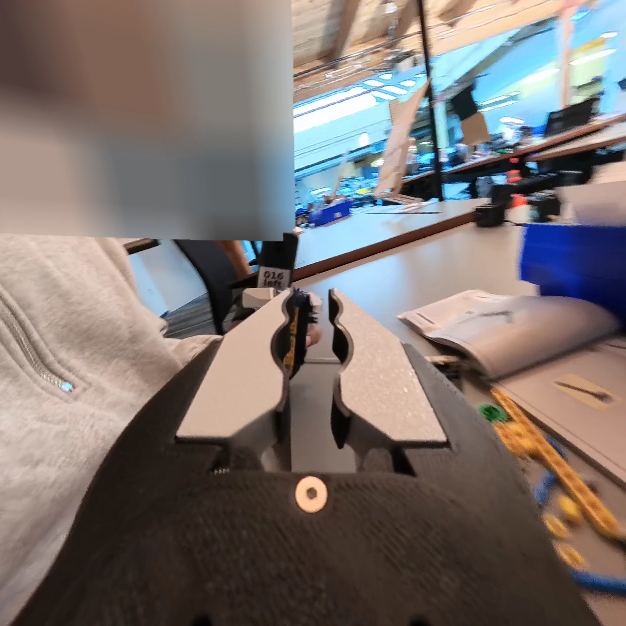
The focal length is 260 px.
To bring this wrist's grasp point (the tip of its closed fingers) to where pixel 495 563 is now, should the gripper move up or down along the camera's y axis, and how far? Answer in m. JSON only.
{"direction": "down", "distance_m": 0.054}

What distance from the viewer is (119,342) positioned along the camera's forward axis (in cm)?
23.6

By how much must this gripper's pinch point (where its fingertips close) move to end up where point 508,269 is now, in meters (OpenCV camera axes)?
(0.322, -0.057, 0.280)

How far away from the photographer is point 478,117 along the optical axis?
2.199 m

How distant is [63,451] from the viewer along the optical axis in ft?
0.481

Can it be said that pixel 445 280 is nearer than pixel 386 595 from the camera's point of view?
No

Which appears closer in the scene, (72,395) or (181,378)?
(181,378)

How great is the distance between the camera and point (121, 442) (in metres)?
0.062

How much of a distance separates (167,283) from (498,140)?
210.83 inches

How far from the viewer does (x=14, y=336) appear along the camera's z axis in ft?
0.524

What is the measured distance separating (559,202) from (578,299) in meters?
0.464

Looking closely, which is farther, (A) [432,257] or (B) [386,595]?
(A) [432,257]

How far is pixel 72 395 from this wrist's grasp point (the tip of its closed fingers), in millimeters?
180

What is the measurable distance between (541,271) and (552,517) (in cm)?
25.8

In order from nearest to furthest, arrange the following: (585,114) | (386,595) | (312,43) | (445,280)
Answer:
(386,595) → (445,280) → (585,114) → (312,43)

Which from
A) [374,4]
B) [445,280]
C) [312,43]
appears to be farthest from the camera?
[312,43]

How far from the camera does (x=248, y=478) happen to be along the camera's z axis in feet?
0.170

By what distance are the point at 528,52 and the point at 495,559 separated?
750.4 cm

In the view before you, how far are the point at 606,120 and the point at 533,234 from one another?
2.735 metres

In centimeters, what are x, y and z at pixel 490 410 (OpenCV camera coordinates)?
(14.1, 7.7, 20.8)

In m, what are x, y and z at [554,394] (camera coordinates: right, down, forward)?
(0.190, 0.064, 0.207)

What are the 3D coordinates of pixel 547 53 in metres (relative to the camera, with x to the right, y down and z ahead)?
(4.038, -4.470, 4.521)

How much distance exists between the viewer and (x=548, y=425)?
0.614ft

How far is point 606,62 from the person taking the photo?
13.820 ft

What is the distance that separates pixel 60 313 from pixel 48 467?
0.368 feet

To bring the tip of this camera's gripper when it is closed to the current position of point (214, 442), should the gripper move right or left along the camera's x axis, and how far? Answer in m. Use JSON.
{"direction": "left", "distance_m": 0.024}

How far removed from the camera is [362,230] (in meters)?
1.111
